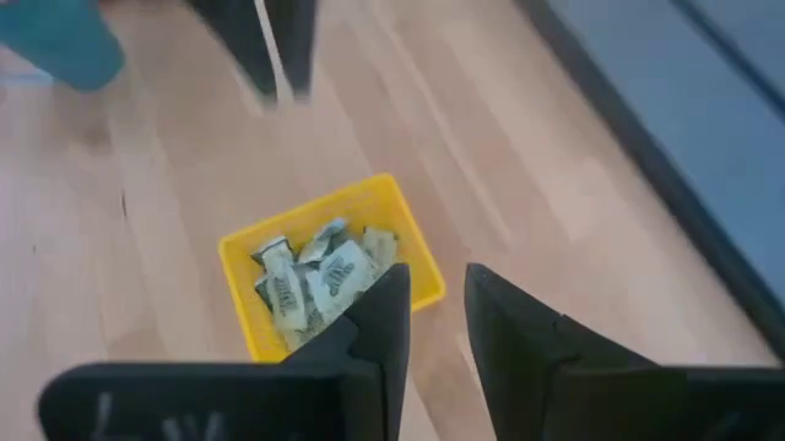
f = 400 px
Which side of the fingers is the yellow tray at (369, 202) on, and how far over (centimetres)? A rough figure will do. Don't use digits.
Answer: Three centimetres to the left.
The yellow tray: still ahead of the fingertips after they advance 20 centimetres in the direction they face?
Answer: Yes.
